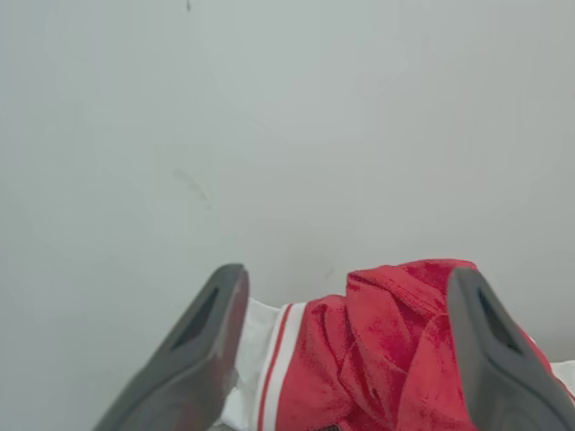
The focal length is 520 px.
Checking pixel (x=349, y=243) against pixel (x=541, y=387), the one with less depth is pixel (x=541, y=387).
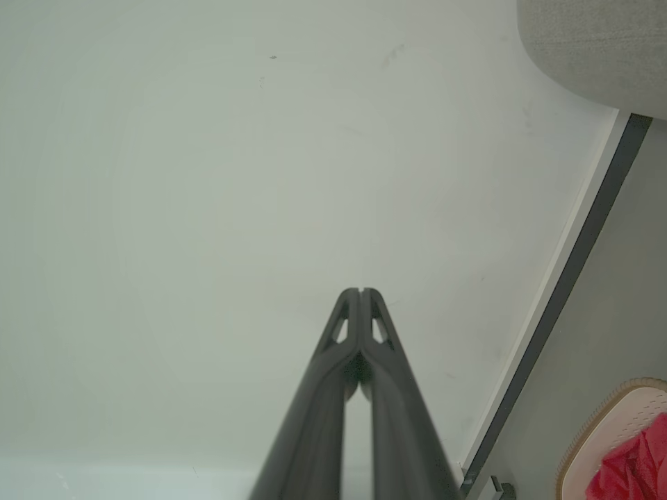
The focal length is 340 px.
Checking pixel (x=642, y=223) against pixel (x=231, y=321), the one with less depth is pixel (x=642, y=223).
